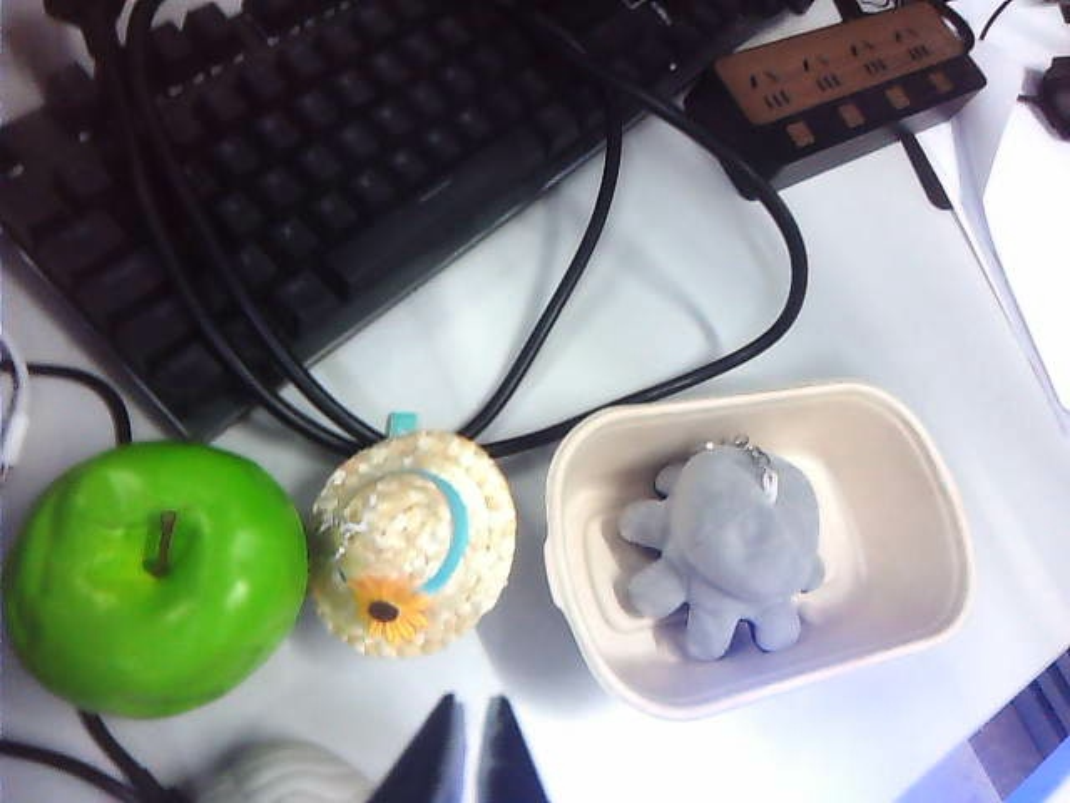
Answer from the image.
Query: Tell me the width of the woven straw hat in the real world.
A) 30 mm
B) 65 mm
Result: B
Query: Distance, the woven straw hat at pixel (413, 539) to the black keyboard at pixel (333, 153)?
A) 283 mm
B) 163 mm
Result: B
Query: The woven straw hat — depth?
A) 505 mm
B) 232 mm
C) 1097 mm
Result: B
